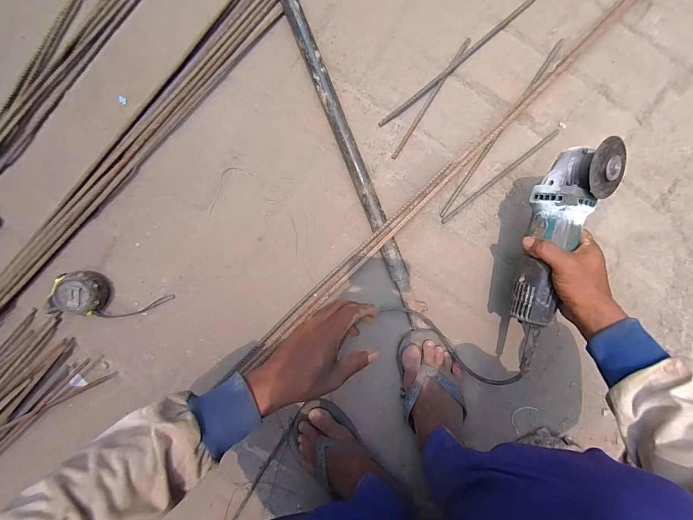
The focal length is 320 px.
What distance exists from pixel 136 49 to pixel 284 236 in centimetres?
39.1

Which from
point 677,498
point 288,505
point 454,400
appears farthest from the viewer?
point 288,505

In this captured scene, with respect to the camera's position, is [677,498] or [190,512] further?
[190,512]

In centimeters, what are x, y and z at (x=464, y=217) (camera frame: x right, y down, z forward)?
(20.5, -7.4, 55.8)

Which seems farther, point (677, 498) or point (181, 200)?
point (181, 200)

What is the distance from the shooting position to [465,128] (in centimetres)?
55.0

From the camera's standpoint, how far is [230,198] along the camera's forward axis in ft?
1.828

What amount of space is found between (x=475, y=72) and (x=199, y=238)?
548mm

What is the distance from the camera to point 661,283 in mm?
566

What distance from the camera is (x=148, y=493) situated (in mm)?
277

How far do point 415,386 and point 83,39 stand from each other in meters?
0.799

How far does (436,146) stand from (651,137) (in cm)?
36.2

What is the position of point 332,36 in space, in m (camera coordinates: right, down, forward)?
(-0.024, -0.374, 0.538)

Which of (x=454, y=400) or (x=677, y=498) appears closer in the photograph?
(x=677, y=498)

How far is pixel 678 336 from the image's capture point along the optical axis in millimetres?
569

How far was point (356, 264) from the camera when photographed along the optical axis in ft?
1.715

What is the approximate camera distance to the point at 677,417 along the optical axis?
303 mm

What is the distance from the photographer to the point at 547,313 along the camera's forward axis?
444 mm

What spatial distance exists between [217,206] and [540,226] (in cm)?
50.3

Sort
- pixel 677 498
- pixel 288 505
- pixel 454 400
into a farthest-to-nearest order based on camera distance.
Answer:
pixel 288 505
pixel 454 400
pixel 677 498

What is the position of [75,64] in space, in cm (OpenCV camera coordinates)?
(-45.3, -32.6, 54.0)

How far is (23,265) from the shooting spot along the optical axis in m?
0.561

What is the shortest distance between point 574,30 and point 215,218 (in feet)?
2.222
